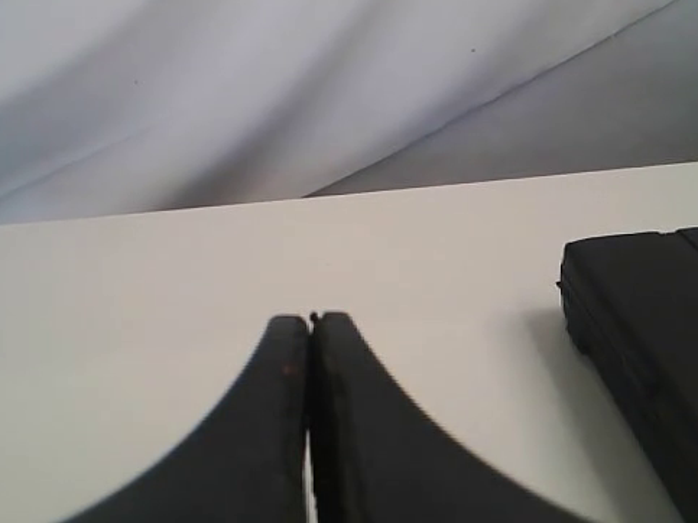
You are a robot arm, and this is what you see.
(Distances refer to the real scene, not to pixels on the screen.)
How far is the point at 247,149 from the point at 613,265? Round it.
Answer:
62 centimeters
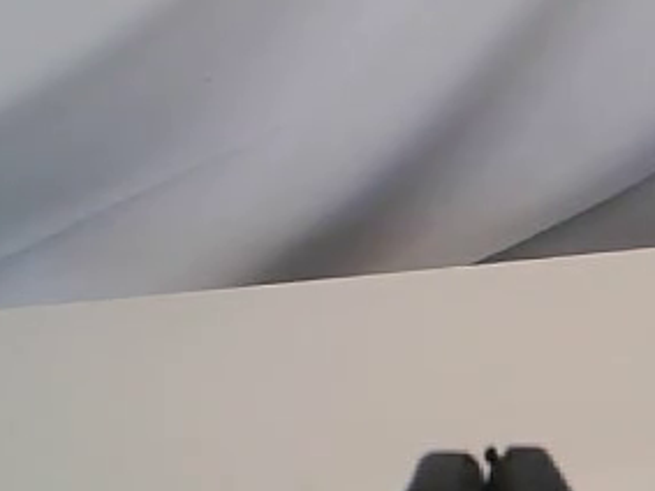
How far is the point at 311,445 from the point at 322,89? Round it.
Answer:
47 centimeters
